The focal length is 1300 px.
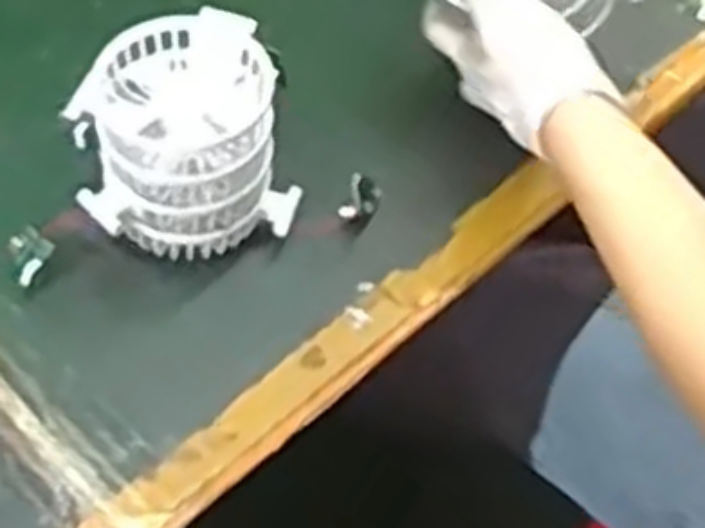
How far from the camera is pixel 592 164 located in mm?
637

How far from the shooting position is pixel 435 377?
4.113 ft

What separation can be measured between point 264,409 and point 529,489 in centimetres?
64.3

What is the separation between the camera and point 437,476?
1264 mm

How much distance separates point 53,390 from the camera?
693mm

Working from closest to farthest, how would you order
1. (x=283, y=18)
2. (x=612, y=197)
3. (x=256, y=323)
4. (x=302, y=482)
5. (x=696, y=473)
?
(x=612, y=197) → (x=256, y=323) → (x=283, y=18) → (x=696, y=473) → (x=302, y=482)

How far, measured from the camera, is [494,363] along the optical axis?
1244mm

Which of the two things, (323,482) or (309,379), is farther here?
(323,482)

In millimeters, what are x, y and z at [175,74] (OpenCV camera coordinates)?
(-92, -99, 674)

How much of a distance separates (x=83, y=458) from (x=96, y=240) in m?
0.122

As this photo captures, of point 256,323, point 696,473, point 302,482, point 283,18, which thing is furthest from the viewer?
point 302,482

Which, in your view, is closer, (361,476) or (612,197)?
(612,197)

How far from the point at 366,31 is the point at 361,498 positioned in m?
0.607

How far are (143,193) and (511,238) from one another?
0.689 feet

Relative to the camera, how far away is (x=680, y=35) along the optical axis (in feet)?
2.732

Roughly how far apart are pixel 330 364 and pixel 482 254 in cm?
11.1

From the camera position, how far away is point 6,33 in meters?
0.784

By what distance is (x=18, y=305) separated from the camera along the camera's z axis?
2.272 ft

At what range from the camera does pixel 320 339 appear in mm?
697

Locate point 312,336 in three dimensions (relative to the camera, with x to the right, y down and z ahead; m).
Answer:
(-0.021, 0.039, 0.701)

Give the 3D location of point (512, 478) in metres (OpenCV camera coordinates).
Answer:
(0.154, 0.206, 1.261)

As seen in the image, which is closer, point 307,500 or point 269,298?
point 269,298

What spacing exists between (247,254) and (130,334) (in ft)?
0.249
